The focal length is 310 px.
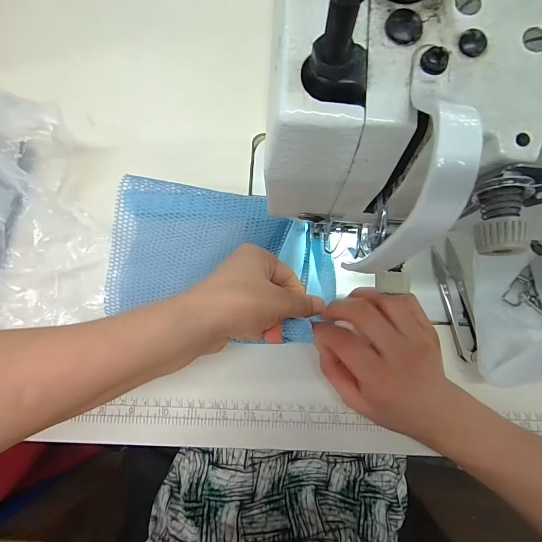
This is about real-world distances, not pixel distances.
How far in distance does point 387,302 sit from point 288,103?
177 millimetres

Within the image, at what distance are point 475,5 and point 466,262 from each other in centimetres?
24.4

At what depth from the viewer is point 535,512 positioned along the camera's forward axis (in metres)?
0.237

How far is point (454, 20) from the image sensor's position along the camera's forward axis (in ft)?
0.305

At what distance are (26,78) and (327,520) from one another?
24.60 inches

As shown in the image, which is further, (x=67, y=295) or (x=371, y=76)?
(x=67, y=295)

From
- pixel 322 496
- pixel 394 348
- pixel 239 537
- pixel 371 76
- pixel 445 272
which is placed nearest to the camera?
pixel 371 76

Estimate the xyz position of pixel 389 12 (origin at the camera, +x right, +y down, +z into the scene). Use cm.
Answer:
(3.5, -7.5, 9.4)

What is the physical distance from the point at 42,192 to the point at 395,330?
1.048 ft

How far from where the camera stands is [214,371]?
0.291 meters

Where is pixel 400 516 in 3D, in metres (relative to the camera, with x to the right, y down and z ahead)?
(0.185, 0.351, 0.420)

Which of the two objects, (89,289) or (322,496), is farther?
(322,496)

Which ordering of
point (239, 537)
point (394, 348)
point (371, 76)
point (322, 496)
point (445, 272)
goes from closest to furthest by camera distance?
1. point (371, 76)
2. point (394, 348)
3. point (445, 272)
4. point (239, 537)
5. point (322, 496)

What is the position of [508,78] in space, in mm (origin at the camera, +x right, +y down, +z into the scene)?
(69, -56, 90)

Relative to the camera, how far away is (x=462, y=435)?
0.244 metres

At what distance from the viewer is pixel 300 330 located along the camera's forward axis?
0.270m

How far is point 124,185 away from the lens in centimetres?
27.1

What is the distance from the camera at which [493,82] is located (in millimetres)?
90

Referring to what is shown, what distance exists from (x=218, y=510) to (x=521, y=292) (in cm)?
42.7

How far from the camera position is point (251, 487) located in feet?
1.273

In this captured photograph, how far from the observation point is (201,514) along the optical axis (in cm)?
37.8

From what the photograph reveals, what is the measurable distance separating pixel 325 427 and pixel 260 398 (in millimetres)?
65

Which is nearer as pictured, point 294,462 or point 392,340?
point 392,340
